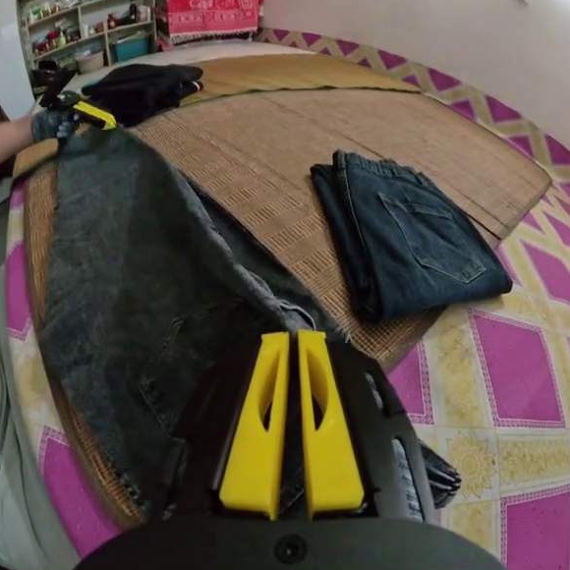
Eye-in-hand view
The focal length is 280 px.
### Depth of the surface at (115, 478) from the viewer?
around 22.7 centimetres

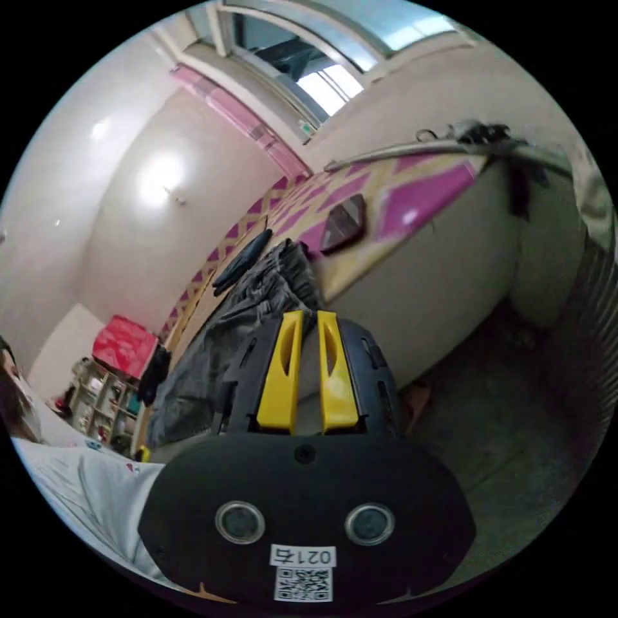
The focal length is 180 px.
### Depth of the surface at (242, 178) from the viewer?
around 171.2 centimetres

